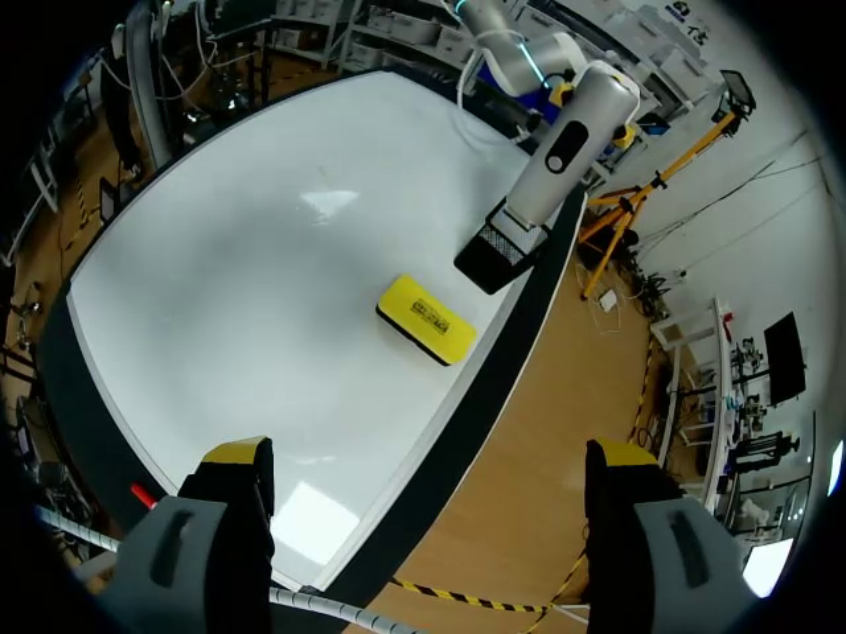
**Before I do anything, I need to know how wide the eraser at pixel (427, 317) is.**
approx. 5 cm

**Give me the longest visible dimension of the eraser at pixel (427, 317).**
approx. 11 cm

